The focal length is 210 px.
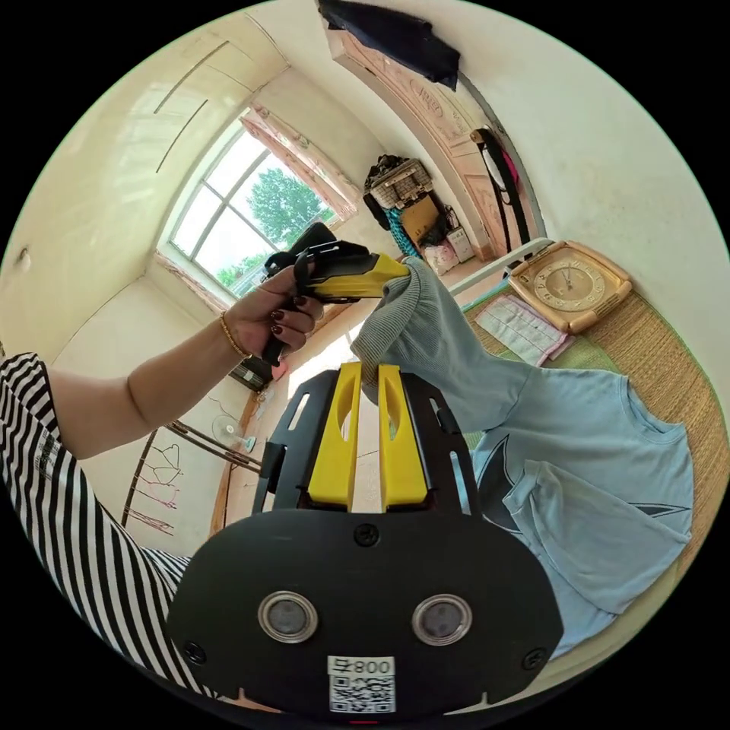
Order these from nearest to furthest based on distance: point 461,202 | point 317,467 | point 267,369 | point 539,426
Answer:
point 317,467 < point 539,426 < point 461,202 < point 267,369

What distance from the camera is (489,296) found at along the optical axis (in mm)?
752

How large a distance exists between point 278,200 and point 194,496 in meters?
3.928

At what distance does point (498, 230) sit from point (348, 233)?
1791 mm

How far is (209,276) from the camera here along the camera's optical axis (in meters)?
2.596

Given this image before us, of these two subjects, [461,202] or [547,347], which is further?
[461,202]

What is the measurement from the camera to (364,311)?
2634 mm

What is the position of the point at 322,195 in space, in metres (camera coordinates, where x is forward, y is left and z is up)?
(1.933, 0.526, 1.993)

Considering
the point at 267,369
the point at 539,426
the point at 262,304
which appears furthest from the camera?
the point at 267,369

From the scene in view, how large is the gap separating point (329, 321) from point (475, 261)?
211.2 cm

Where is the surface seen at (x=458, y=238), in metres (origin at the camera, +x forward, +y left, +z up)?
(1.738, -0.876, 1.273)

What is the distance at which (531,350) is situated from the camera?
532 millimetres

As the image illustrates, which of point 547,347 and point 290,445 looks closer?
point 290,445

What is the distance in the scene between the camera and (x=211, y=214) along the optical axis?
1.974 meters

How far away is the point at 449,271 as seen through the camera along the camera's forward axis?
1996 millimetres

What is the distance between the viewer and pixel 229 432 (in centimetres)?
255.2

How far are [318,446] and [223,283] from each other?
3.735 m

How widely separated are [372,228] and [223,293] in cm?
240.2

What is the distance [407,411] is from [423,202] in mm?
2311

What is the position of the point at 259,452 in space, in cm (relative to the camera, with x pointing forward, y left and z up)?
(231.5, 132.3, -99.2)

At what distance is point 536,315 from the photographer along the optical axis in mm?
571

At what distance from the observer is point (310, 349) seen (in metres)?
2.987
